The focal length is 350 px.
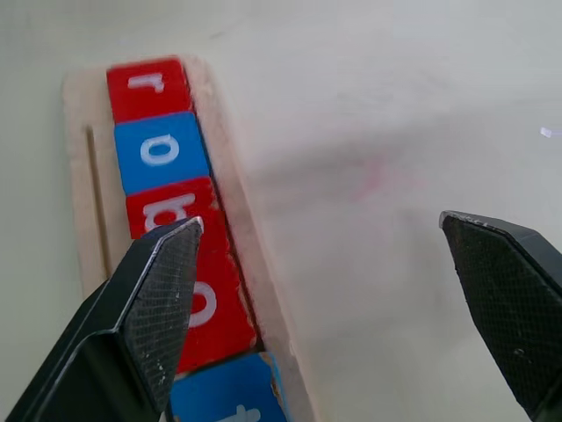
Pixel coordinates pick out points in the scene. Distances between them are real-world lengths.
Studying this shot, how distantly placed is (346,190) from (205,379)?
8.2 centimetres

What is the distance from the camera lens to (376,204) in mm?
132

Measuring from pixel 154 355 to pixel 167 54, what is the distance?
13.6 centimetres

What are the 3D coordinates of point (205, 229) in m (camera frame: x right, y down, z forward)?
(-0.024, 0.006, 0.119)

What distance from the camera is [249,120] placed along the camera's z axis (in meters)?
0.144

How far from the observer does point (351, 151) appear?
14.2cm

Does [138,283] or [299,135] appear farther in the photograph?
[299,135]

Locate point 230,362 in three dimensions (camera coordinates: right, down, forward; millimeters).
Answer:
(-13, 44, 100)

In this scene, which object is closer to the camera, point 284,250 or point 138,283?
point 138,283

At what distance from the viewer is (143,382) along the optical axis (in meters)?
0.063

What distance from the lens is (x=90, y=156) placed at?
0.434ft

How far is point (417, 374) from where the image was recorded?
10.2 centimetres

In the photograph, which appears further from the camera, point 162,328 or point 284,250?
point 284,250

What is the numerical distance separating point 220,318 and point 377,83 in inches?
4.81

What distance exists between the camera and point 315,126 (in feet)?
0.478

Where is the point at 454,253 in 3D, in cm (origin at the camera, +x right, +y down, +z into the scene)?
(4.9, 1.2, 9.5)

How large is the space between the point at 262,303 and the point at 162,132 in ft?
0.248

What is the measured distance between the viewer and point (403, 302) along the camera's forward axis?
0.372 feet

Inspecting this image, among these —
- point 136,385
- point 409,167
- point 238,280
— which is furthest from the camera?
point 409,167

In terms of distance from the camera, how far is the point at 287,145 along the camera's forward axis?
0.461 ft

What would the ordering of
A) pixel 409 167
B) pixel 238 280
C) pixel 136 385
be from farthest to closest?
pixel 409 167
pixel 238 280
pixel 136 385

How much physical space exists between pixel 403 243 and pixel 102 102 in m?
0.132

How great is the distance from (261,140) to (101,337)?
0.100 metres
